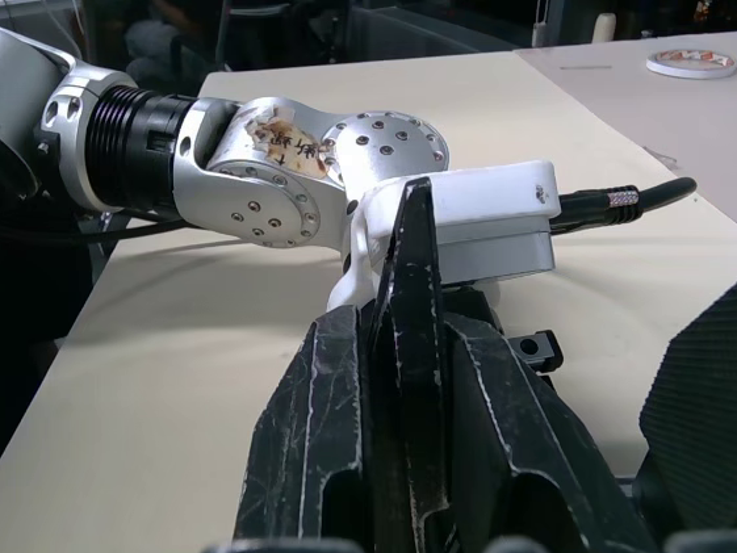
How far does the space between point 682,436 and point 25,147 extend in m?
0.249

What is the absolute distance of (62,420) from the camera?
21.7 cm

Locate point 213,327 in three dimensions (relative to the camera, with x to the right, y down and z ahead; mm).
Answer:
(-78, 26, 261)

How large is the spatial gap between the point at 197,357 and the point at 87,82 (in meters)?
0.130

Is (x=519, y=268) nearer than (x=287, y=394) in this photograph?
No

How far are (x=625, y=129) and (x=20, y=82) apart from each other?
16.91 inches

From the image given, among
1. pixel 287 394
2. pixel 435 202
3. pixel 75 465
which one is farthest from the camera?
pixel 75 465

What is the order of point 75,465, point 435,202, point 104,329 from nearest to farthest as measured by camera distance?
point 435,202
point 75,465
point 104,329

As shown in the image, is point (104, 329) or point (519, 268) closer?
point (519, 268)

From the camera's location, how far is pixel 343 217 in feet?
0.708

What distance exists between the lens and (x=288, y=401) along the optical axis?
6.7 centimetres

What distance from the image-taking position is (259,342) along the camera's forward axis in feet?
0.825

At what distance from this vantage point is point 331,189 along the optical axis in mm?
209

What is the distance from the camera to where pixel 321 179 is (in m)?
0.209

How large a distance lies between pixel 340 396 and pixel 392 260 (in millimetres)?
29

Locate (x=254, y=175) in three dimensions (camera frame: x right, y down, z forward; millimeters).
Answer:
(-46, -41, 209)

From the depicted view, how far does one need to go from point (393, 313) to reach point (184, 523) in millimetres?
143

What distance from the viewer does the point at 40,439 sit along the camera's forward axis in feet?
0.689

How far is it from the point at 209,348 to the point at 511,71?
493 mm

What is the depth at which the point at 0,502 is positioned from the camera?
0.188 meters

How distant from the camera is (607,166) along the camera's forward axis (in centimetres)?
38.2

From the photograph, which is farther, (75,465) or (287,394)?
(75,465)

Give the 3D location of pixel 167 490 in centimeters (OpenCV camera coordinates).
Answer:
(-7.4, 7.8, 18.9)
